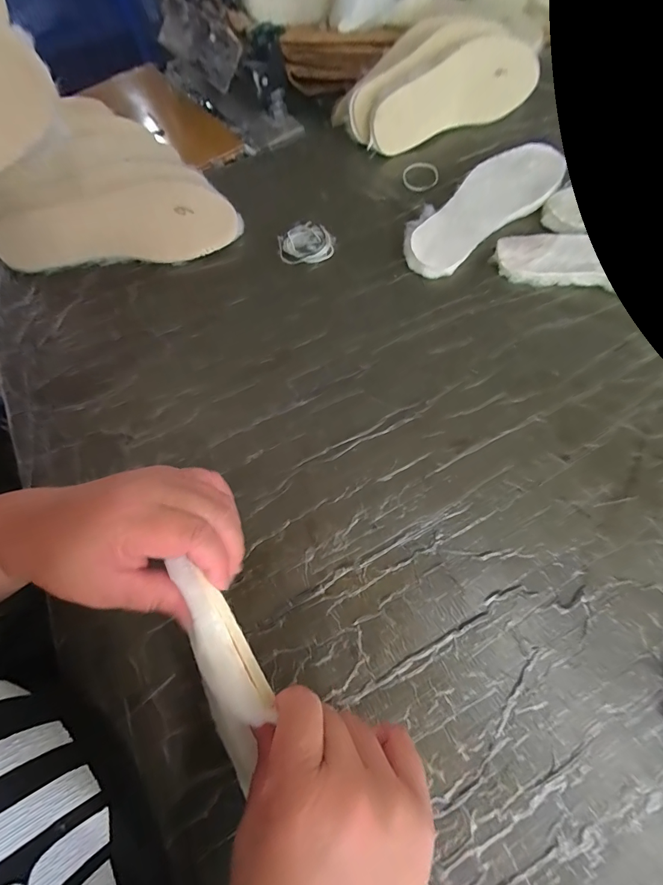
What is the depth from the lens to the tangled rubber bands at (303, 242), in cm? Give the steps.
Edges: (278, 242), (335, 242)
Real size parallel to the image plane ≈ 7.0 cm
Size in the image = 335 - 278 = 57 px
Focal length ≈ 380 px
Depth = focal length × real size / size in the image = 380 × 7.0 / 57 = 46.7 cm
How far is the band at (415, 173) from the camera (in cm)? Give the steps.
Edges: (401, 178), (439, 178)
Real size parallel to the image plane ≈ 5.0 cm
Size in the image = 439 - 401 = 38 px
Depth = focal length × real size / size in the image = 380 × 5.0 / 38 = 50.0 cm
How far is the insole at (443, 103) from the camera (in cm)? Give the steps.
Edges: (374, 149), (533, 50)
Real size parallel to the image plane ≈ 26.1 cm
Size in the image = √((533 - 374)² + (149 - 50)²) = 187 px
Depth = focal length × real size / size in the image = 380 × 26.1 / 187 = 53.0 cm
